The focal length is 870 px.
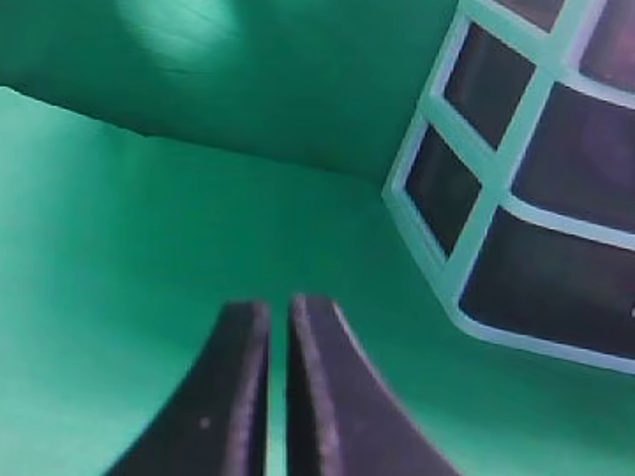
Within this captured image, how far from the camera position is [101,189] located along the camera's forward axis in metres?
0.62

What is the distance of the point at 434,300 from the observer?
0.66 m

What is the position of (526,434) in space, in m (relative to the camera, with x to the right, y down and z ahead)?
(0.123, 0.114, 0.541)

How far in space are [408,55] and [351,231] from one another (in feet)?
0.57

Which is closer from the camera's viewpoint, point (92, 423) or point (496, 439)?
point (92, 423)

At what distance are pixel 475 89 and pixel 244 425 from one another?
639 millimetres

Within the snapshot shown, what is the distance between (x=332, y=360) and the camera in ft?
0.33

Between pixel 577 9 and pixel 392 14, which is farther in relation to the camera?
pixel 392 14

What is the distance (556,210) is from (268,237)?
0.20 m

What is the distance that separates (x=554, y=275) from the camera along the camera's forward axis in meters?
0.62

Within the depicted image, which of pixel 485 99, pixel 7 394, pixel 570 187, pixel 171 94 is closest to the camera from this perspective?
pixel 7 394

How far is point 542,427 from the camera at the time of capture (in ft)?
1.82

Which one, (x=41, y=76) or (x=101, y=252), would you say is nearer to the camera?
(x=101, y=252)

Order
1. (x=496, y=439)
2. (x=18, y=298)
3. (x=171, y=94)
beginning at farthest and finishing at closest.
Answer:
(x=171, y=94) > (x=496, y=439) > (x=18, y=298)

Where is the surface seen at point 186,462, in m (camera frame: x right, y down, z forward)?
(-0.012, 0.020, 0.079)

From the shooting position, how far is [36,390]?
418 millimetres

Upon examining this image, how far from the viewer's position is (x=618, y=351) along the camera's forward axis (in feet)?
2.15

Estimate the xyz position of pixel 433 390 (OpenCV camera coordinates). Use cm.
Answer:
(6.9, 9.1, 54.7)

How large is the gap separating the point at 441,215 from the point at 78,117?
0.31 m

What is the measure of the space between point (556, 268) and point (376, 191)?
0.23 meters

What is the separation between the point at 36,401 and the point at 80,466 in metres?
0.04

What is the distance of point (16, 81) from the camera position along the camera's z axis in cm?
70.8

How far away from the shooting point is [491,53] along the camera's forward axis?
2.222 feet
